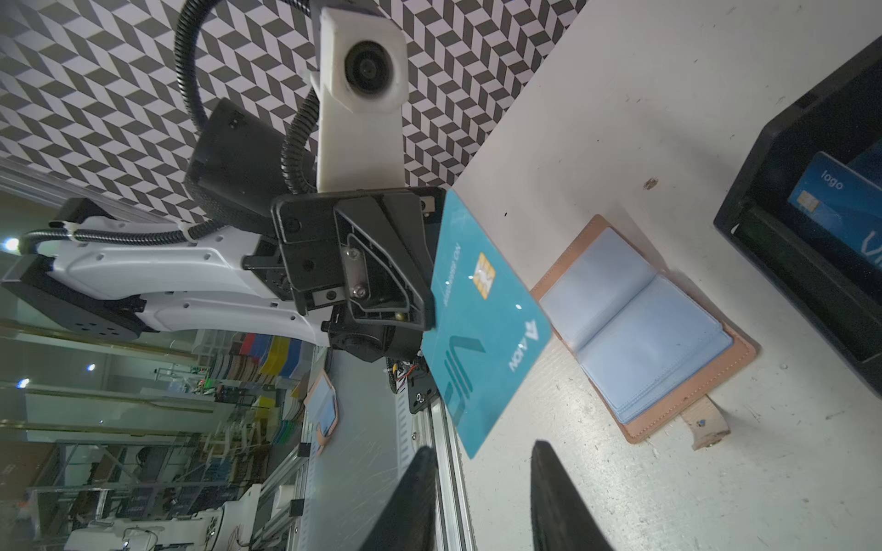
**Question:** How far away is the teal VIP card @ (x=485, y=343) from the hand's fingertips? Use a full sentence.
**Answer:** Measured from the fingertips, the teal VIP card @ (x=485, y=343) is 0.035m away.

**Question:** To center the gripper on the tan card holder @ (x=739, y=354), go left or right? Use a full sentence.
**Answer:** Relative to my fingers, the tan card holder @ (x=739, y=354) is on my right.

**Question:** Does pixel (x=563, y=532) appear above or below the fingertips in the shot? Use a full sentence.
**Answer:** Pixel (x=563, y=532) appears below the fingertips in the shot.

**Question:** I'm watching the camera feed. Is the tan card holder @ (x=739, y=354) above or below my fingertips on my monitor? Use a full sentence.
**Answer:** The tan card holder @ (x=739, y=354) appears above the fingertips in the photo.

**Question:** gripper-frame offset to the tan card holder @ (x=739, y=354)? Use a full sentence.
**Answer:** In the end effector's own frame, reaching the tan card holder @ (x=739, y=354) takes a move of 0.181m right, 0.038m down and 0.098m forward.

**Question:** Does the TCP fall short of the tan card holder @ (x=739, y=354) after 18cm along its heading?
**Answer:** No

